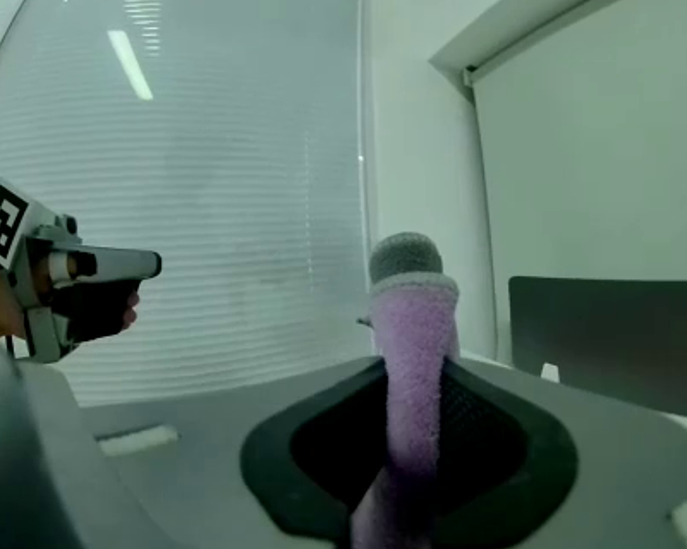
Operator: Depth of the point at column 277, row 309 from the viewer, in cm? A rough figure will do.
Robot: It's roughly 70 centimeters from the lens.
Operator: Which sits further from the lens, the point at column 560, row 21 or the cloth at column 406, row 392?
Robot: The point at column 560, row 21.
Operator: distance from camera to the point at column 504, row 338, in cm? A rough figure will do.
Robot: 81 centimeters, roughly.
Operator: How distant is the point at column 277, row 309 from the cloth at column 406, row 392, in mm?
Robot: Approximately 639 millimeters.
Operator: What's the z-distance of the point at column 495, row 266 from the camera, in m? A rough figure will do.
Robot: Roughly 0.82 meters.
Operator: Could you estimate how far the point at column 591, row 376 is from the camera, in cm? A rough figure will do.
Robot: The camera is 37 centimeters from the point at column 591, row 376.
